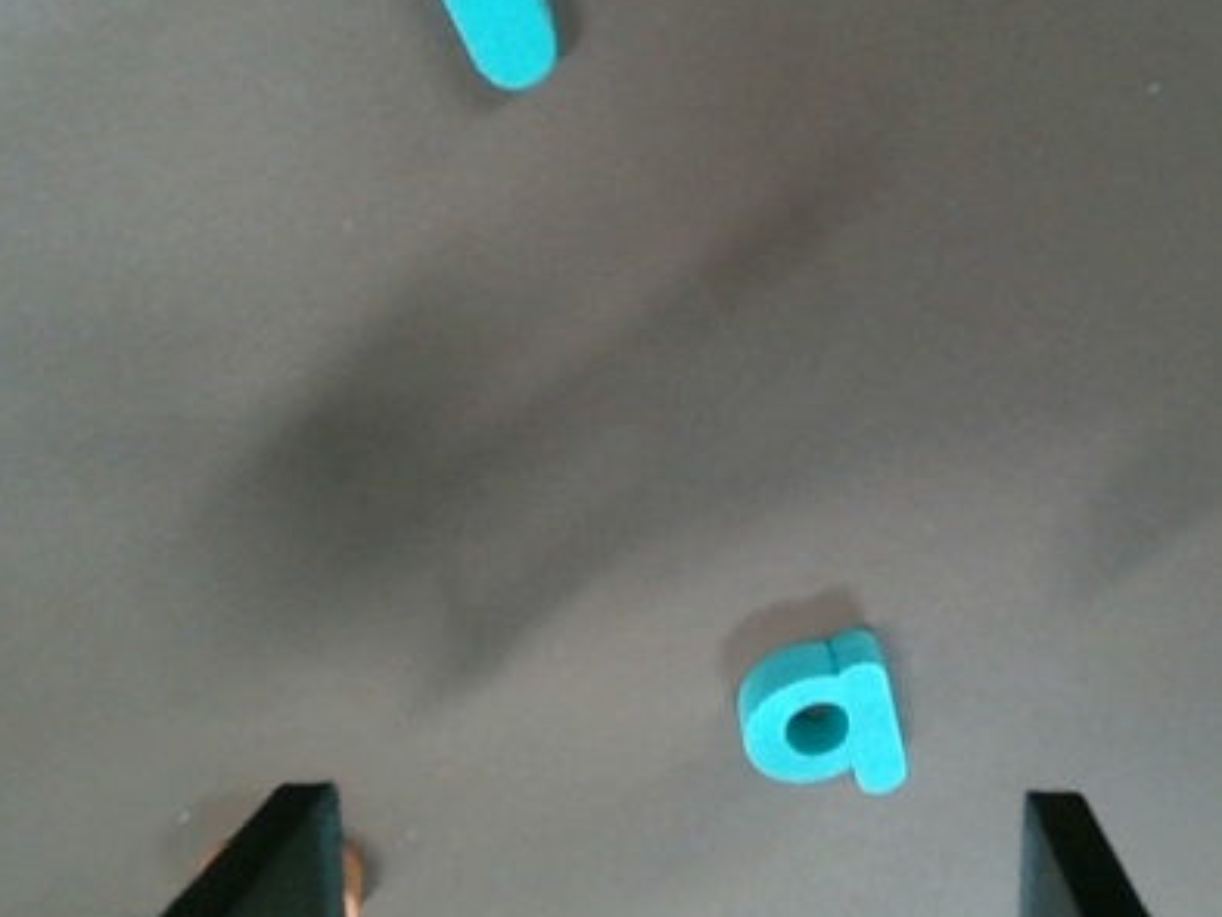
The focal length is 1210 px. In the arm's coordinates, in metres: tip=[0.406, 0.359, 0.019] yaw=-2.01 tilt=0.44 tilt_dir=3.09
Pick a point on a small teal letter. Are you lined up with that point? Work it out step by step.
Small teal letter: pixel (816, 704)
Spot straight below the gripper: (668, 676)
Offset right in the image ≈ 0.023 m
Offset up in the image ≈ -0.009 m
Image right, in the arm's axes = (cos(yaw), sin(yaw)) = (cos(-2.01), sin(-2.01)) = (-0.425, -0.905)
Image up, in the arm's axes = (-sin(yaw), cos(yaw)) = (0.905, -0.425)
Move = offset right × image right + offset up × image up = 0.023 × (-0.425, -0.905) + (-0.009) × (0.905, -0.425) = (-0.018, -0.017) m
New position = tip + move = (0.406, 0.359) + (-0.018, -0.017) = (0.388, 0.342) m
Length of the move = √((-0.018)² + (-0.017)²) = 0.025 m
Lined up (within 0.02 m)? 0.025 ≥ 0.02, so no
